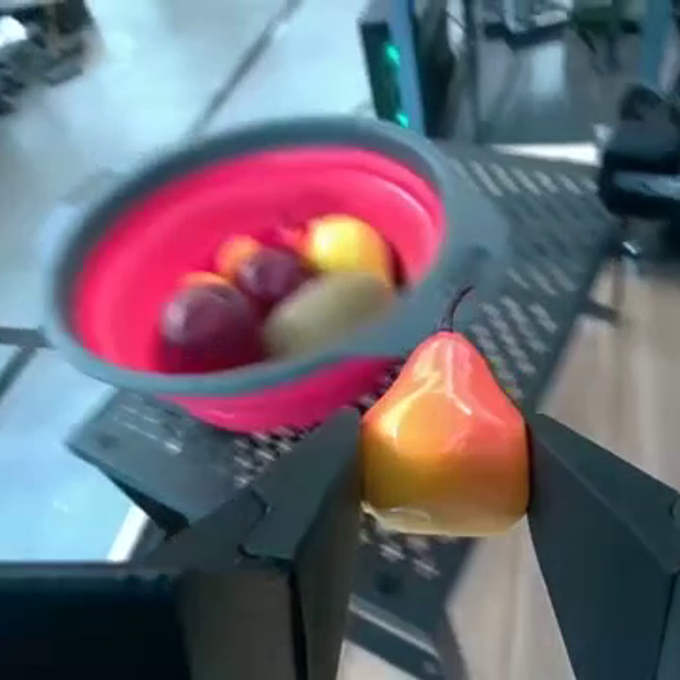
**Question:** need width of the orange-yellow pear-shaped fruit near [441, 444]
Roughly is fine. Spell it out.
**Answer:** three centimetres

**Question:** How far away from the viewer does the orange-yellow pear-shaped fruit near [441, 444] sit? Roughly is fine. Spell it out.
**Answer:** nine centimetres

